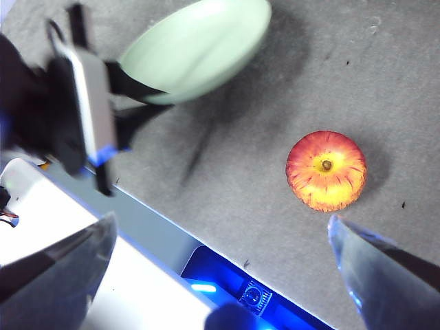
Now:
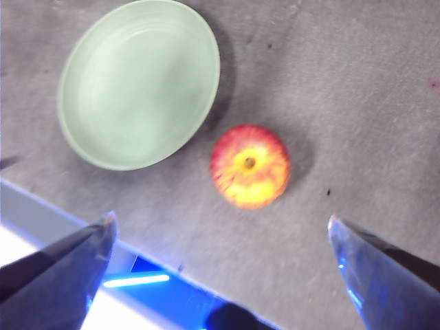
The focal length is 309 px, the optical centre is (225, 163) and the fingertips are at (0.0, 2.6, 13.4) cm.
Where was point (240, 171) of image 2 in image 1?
[317, 172]
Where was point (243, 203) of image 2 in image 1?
[318, 203]
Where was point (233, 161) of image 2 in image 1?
[310, 163]
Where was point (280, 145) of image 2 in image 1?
[358, 151]
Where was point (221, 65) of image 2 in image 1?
[297, 79]
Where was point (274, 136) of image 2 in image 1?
[352, 143]
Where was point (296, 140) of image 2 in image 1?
[371, 152]
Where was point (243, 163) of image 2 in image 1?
[320, 165]
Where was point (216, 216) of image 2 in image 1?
[284, 218]
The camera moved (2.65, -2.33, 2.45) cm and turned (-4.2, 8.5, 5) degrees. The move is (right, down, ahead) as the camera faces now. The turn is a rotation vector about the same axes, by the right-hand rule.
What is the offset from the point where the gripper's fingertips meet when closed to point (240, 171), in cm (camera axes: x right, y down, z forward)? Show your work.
In image 1: (317, 172)
Lens distortion: small
Without the rotation = (317, 172) rotated by (4.2, -8.5, -5) degrees = (268, 144)
Shift in x = 268 - 240 = 28 px
Pixels from centre = 268 - 225 = 43 px
Depth = (focal length · move right - pixels from centre · move ahead) / shift = (309 · 2.65 - 43 · 2.45) / 28 = (818.85 - 105.35) / 28 = 713.5 / 28 = 25.5 cm
Right of the camera = (x - centre x) · depth / focal length = (240 - 225) · 25.5 / 309 = 1.2 cm
Down from the camera = (y - centre y) · depth / focal length = (171 - 163) · 25.5 / 309 = 0.7 cm
From the fingertips = (right, down, depth) - fingertips = (1.2, 0.7, 25.5) - (0.0, 2.6, 13.4) = (1.2, -1.9, 12.1) cm
Between the fingers? no
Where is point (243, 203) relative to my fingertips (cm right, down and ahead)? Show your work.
In image 1: (318, 203)
Lens distortion: small
Without the rotation = (318, 203) rotated by (4.2, -8.5, -5) degrees = (271, 173)
Shift in y = 173 - 203 = -30 px
Pixels from centre = 173 - 163 = 10 px
Depth = (focal length · move down - pixels from centre · move ahead) / shift = (309 · (-2.33) - 10 · 2.45) / (-30) = (-719.97 - 24.5) / (-30) = -744.47 / (-30) = 24.8 cm
Right of the camera = (x - centre x) · depth / focal length = (243 - 225) · 24.8 / 309 = 1.4 cm
Down from the camera = (y - centre y) · depth / focal length = (203 - 163) · 24.8 / 309 = 3.2 cm
From the fingertips = (right, down, depth) - fingertips = (1.4, 3.2, 24.8) - (0.0, 2.6, 13.4) = (1.4, 0.6, 11.4) cm
Between the fingers? no
